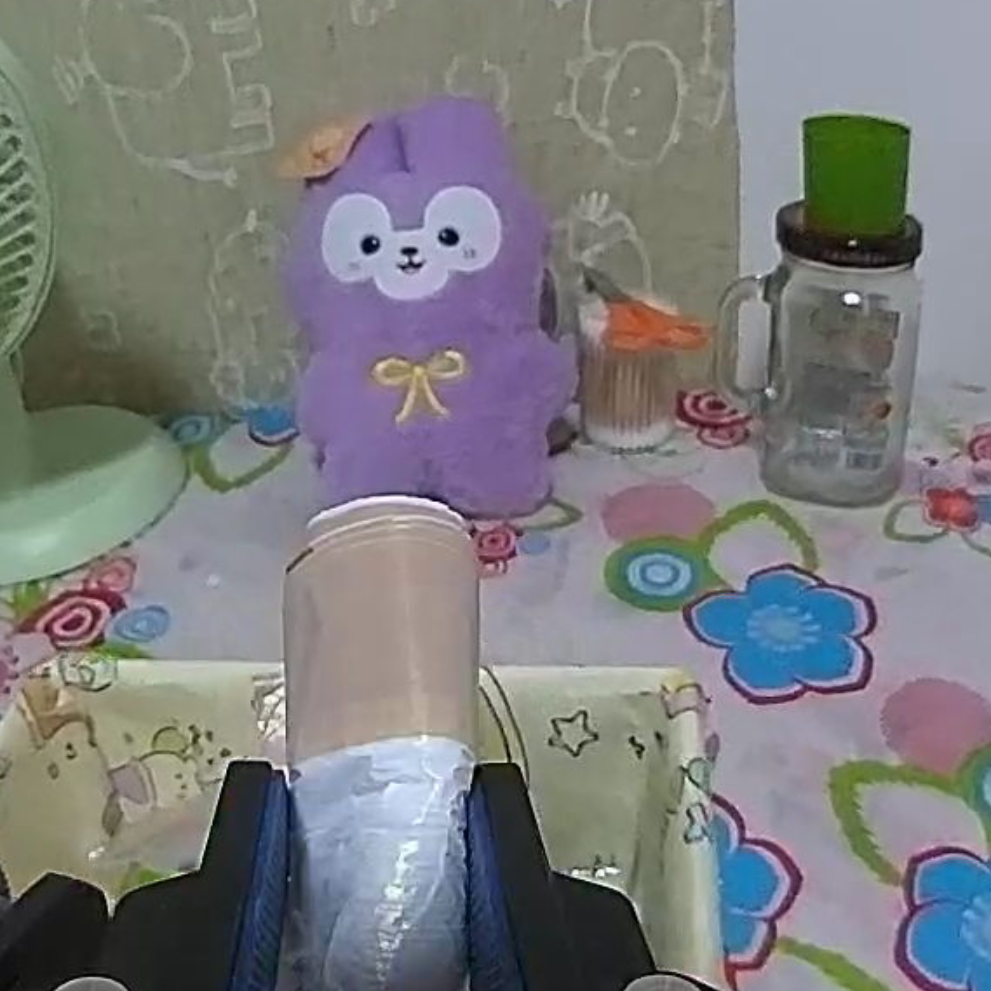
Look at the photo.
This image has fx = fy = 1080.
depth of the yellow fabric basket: 9.2 inches
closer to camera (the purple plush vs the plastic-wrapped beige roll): the plastic-wrapped beige roll
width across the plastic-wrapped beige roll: 1.0 inches
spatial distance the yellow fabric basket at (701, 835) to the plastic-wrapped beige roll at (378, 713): 5.6 inches
